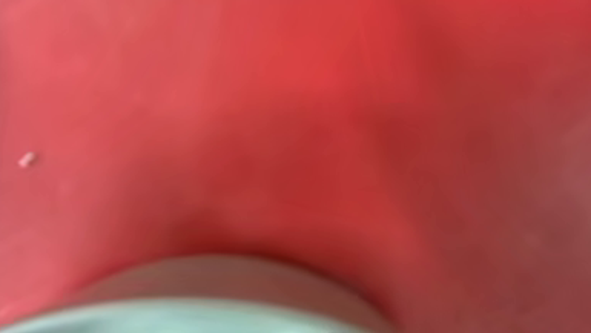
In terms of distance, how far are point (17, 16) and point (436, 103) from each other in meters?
0.085

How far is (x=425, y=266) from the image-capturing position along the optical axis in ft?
0.377

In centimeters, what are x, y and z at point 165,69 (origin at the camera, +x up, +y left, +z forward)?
(2.0, 2.6, 10.6)

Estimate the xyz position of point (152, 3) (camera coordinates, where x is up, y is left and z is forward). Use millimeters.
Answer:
(32, 28, 103)

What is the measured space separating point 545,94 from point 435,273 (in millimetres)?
49

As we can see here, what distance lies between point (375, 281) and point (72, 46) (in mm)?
81

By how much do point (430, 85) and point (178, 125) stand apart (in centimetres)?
5.4

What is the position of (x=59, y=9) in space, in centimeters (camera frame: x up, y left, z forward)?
(3.0, 4.5, 10.3)

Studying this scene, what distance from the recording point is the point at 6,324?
114mm

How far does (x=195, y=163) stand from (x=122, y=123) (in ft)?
0.055

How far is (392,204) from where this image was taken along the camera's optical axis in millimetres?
112

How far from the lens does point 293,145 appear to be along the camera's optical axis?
0.109 meters

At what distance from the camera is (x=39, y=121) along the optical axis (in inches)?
4.23

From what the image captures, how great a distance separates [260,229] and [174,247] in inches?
0.75

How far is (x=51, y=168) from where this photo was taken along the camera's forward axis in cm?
10.9

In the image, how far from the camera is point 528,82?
107 mm

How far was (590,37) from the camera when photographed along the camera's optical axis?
4.12 inches

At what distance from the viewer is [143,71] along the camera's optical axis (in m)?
0.106
